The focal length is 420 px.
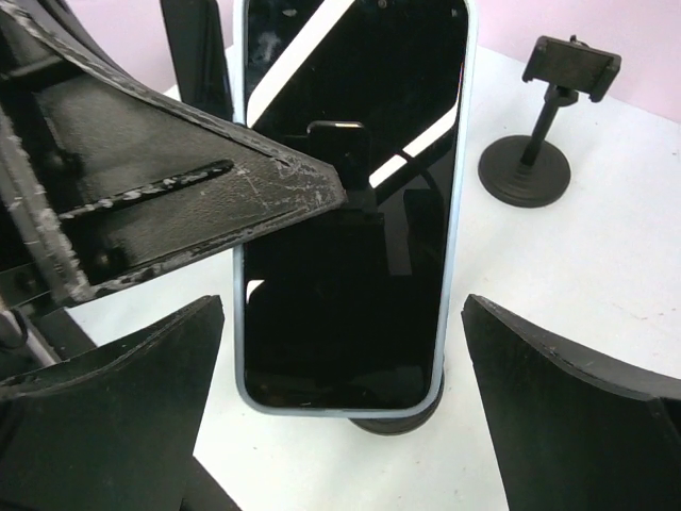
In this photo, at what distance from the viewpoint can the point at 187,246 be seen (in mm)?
127

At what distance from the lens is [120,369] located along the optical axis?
0.277 ft

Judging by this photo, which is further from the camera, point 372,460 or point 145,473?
point 372,460

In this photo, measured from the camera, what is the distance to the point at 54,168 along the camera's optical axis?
0.119m

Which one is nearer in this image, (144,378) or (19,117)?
(144,378)

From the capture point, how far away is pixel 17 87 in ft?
0.366

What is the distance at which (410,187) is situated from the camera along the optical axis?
0.137 m

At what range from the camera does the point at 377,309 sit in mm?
145

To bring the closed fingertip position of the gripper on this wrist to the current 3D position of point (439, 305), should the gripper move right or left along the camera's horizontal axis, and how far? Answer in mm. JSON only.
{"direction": "right", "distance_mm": 34}

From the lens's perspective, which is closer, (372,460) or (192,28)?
(372,460)

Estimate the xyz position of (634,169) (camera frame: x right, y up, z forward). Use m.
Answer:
(0.369, 0.113, 0.525)

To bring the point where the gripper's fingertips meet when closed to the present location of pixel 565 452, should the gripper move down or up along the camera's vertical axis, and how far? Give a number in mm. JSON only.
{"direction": "down", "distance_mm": 21}

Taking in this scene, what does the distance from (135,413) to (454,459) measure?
1.180 ft

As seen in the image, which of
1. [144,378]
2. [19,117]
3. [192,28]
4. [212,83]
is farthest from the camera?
[212,83]

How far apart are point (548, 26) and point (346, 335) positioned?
24.83 inches

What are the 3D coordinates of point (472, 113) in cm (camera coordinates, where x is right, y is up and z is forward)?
(18.4, 20.9, 59.7)

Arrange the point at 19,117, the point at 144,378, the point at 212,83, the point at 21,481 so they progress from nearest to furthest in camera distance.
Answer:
the point at 21,481
the point at 144,378
the point at 19,117
the point at 212,83

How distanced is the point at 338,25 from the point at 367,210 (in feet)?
0.187

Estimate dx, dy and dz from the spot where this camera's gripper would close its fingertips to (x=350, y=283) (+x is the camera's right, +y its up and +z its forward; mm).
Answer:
(3, 8, -7)

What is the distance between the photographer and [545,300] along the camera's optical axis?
449mm

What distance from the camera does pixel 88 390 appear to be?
74 mm

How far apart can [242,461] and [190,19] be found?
47.5 cm

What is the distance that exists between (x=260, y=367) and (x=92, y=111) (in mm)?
97

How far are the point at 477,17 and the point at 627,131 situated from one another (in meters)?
0.557

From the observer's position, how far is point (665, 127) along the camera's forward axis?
55.6cm

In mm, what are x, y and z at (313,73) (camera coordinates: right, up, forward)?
(-10, 57, 128)

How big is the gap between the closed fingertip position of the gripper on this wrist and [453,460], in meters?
0.304
